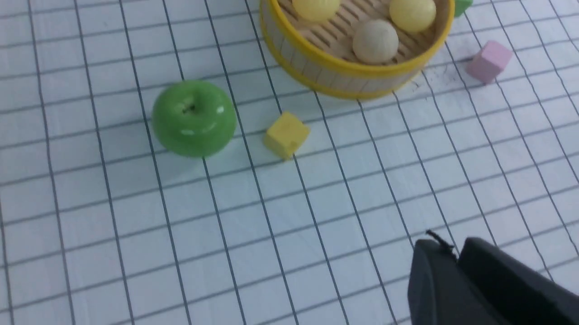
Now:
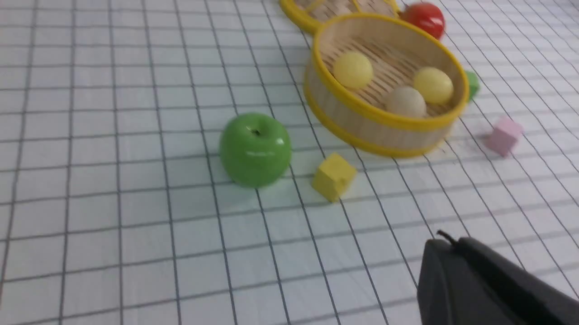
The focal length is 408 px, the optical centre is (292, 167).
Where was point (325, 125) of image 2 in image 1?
[282, 67]
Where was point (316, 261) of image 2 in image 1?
[265, 225]
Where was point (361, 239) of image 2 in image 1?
[313, 195]
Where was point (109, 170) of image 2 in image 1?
[38, 149]
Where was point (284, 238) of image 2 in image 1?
[231, 204]
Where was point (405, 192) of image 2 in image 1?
[366, 139]
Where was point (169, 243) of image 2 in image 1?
[111, 222]
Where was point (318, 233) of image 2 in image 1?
[268, 195]
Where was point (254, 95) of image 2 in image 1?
[200, 35]
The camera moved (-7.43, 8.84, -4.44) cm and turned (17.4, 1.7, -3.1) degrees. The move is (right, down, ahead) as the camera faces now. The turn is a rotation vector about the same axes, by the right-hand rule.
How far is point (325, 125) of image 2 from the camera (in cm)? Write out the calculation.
Match in image 1: (282, 67)
Lens distortion: small
Corrected for the turn = (282, 67) rotated by (-17.4, -1.7, 3.1) degrees = (272, 192)
Shift in y = 192 - 125 = 67 px
Pixels from centre = 192 - 167 = 25 px
Depth = (focal length * move down - pixels from centre * move ahead) / shift = (408 * 8.84 - 25 * (-4.44)) / 67 = (3606.72 - (-111)) / 67 = 3717.72 / 67 = 55.5 cm
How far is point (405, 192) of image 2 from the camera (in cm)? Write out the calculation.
Match in image 1: (366, 139)
Lens distortion: small
Corrected for the turn = (366, 139) rotated by (-17.4, -1.7, 3.1) degrees = (353, 268)
Shift in y = 268 - 192 = 76 px
Pixels from centre = 268 - 167 = 101 px
Depth = (focal length * move down - pixels from centre * move ahead) / shift = (408 * 8.84 - 101 * (-4.44)) / 76 = (3606.72 - (-448.44)) / 76 = 4055.16 / 76 = 53.4 cm
